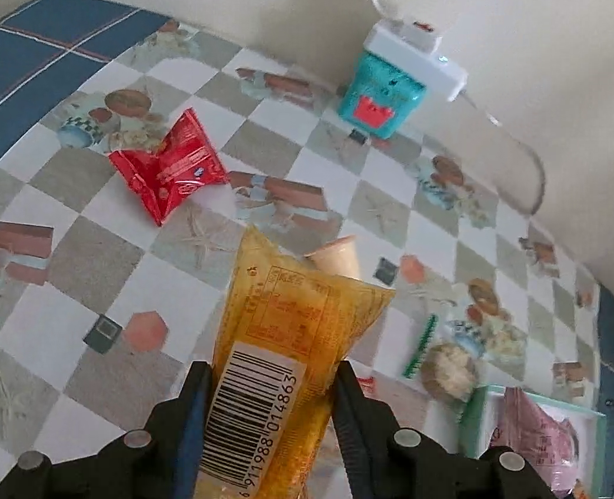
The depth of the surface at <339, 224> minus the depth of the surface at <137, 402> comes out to 13.0 cm.
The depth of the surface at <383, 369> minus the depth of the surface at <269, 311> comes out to 16.6 cm.
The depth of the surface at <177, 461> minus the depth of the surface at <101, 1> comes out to -33.0 cm.
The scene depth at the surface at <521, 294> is 39.3 cm.
